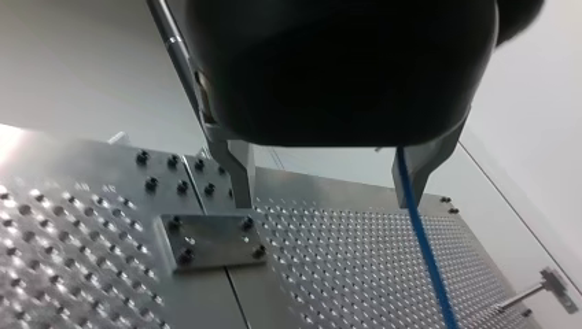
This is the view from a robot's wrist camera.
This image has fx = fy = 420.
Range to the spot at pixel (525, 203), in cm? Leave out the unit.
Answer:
129.3
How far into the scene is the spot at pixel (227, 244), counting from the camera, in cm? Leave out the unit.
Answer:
35.5
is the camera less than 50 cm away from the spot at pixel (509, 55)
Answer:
no
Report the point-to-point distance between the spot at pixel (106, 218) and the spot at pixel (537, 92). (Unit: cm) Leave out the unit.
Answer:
138.0
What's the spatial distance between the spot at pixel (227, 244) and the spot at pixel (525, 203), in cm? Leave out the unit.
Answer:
121.1
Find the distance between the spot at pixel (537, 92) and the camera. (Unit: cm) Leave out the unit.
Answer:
130.9
